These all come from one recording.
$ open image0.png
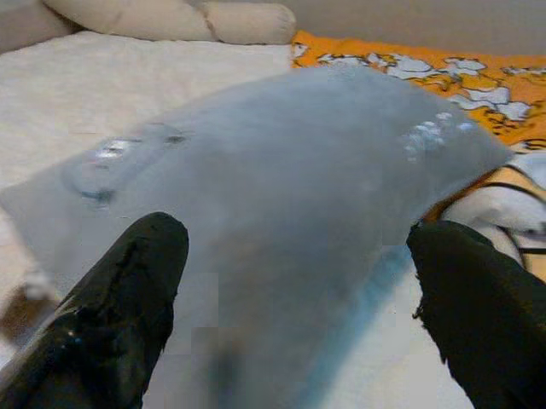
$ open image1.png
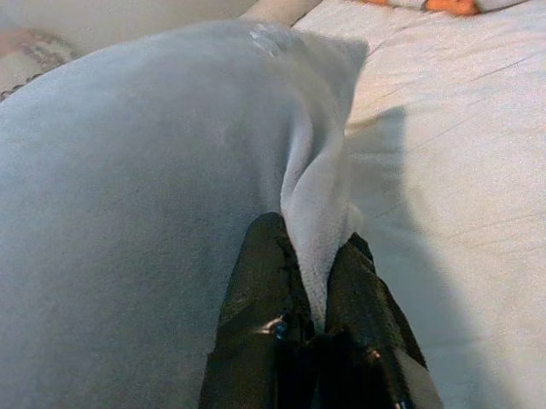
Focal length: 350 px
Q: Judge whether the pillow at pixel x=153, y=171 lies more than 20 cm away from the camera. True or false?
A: False
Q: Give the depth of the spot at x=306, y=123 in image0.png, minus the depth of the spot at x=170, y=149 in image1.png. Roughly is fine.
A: 13 cm
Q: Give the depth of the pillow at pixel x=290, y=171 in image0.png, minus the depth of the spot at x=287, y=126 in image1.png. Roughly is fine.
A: 8 cm
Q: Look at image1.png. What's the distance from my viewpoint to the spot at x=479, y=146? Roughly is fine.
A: About 30 cm
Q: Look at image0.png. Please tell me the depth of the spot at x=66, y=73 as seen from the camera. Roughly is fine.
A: About 75 cm
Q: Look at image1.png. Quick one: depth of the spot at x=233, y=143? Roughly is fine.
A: About 11 cm
